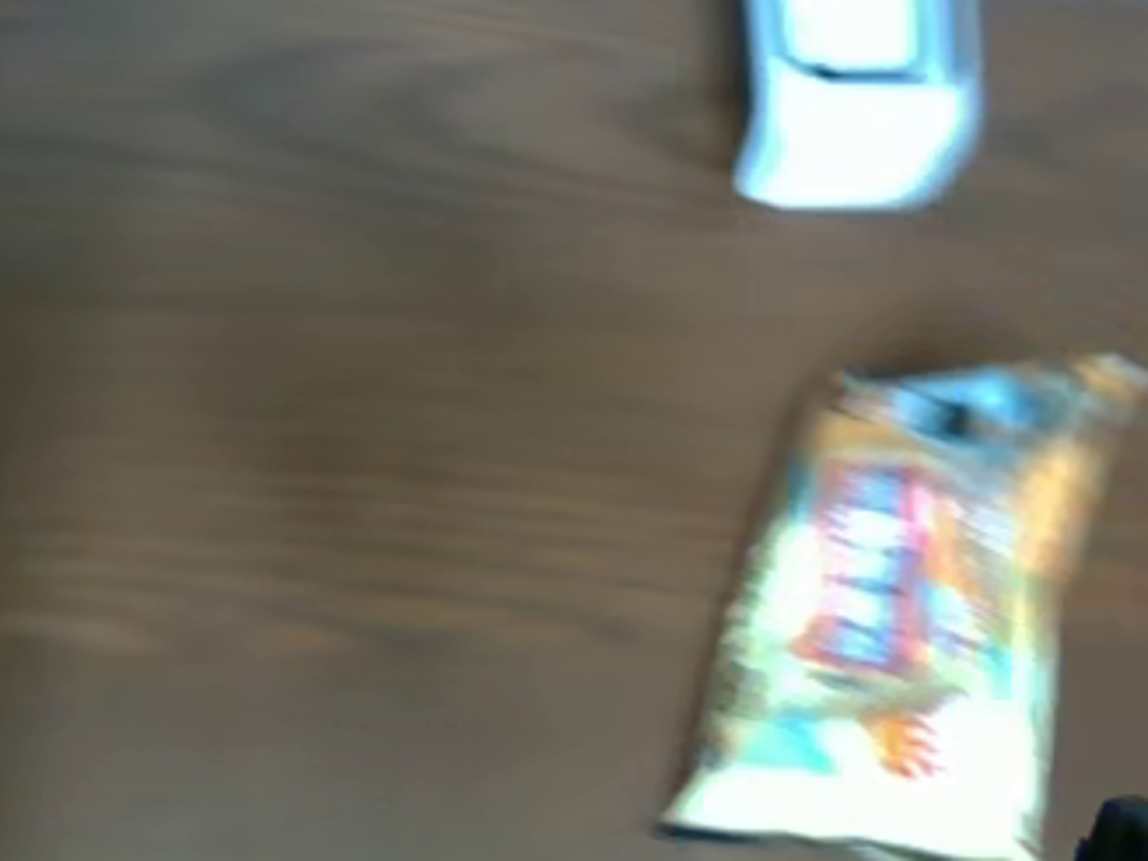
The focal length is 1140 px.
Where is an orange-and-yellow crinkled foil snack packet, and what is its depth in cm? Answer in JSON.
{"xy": [876, 743], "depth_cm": 41.3}
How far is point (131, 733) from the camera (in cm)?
41.6
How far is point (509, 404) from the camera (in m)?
0.481
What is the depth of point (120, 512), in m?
0.442
